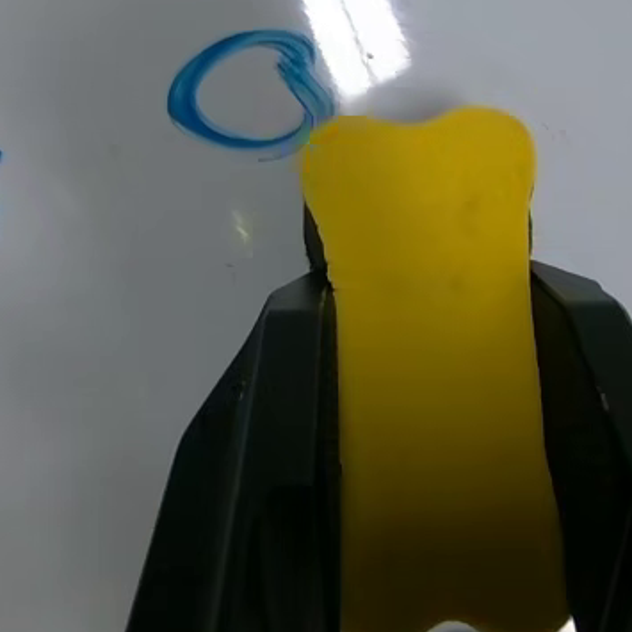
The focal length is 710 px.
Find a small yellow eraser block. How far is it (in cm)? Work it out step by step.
Location: (421, 203)
Edge pixels: (414, 125), (451, 618)
Apparent size = sqrt((451 - 414)**2 + (618 - 125)**2) = 494 px
Real size ~ 5.6 cm
Distance from the camera = focal length * real size / apparent size = 710 * 5.6 / 494 = 8.0 cm
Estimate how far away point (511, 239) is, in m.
0.086
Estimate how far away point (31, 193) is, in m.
0.115
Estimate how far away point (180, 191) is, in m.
0.115
